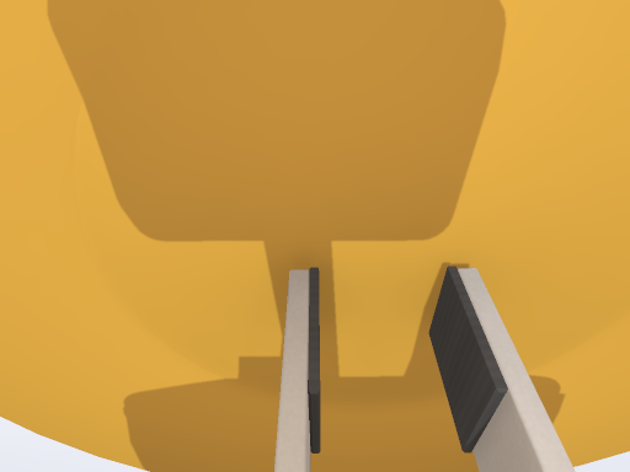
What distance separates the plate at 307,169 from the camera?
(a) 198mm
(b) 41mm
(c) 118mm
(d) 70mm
(d)

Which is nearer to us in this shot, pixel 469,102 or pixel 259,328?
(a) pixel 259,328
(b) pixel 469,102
(b)

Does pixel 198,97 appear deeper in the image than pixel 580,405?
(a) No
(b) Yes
(a)

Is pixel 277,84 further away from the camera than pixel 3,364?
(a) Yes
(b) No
(b)

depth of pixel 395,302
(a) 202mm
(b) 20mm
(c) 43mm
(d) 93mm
(d)

